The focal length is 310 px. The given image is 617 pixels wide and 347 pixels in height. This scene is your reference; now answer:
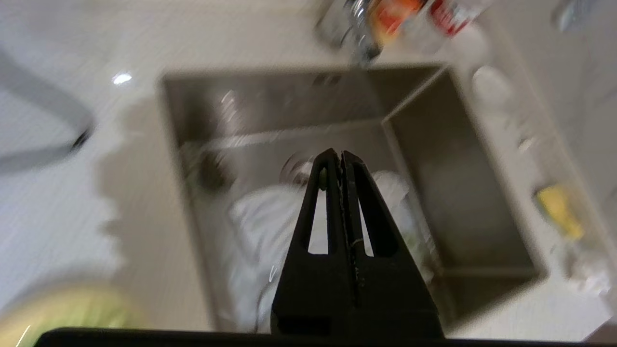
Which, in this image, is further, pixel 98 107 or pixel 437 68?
pixel 437 68

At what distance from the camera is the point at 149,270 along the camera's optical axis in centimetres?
28.4

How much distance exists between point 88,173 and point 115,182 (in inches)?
0.98

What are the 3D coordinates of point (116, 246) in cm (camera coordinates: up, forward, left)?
(-6.6, 28.1, 17.6)

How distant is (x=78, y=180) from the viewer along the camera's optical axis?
287 millimetres

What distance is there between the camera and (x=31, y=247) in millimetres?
257

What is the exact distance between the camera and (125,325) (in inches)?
10.40

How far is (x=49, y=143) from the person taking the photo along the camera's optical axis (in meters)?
0.288

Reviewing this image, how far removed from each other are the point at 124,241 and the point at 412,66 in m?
0.491

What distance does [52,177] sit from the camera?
0.280 m

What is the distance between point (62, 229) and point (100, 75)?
0.166 m

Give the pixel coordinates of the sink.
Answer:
(433, 159)

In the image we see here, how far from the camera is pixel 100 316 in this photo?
259 mm

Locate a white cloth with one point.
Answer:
(261, 217)

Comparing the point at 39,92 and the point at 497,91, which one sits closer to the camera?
the point at 39,92

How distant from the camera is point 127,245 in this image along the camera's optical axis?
0.285 m

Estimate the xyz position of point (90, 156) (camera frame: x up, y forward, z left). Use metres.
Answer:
(0.017, 0.298, 0.212)

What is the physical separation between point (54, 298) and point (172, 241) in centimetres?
9.7
